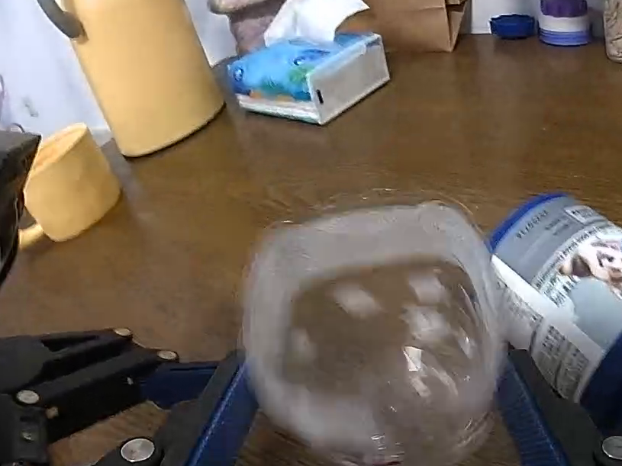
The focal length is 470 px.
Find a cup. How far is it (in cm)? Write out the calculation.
Location: (376, 335)
Opposite edges: (241, 355), (503, 333)
Size in pixels = sqrt((503 - 241)**2 + (355 - 333)**2) = 263 px
Physical size ~ 6.3 cm
Depth = focal length * physical size / size in pixels = 470 * 6.3 / 263 = 11.3 cm
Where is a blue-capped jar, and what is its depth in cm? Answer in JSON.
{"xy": [605, 312], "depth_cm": 12.9}
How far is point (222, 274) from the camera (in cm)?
28.0
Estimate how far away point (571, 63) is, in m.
0.412
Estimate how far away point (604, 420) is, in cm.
13.0
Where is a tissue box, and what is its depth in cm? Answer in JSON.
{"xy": [312, 74], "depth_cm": 38.0}
